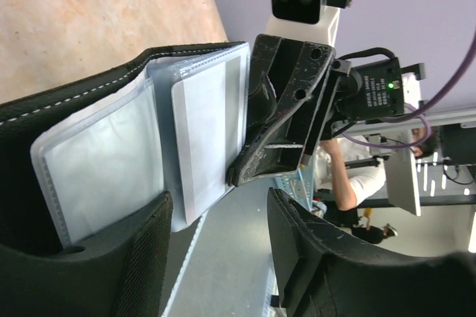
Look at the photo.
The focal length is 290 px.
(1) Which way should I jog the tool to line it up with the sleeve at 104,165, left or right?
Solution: left
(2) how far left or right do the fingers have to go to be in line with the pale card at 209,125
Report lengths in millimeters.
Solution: left by 7 mm
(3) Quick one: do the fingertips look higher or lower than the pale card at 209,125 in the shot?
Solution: lower
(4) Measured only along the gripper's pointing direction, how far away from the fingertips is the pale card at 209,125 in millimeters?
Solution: approximately 22 mm
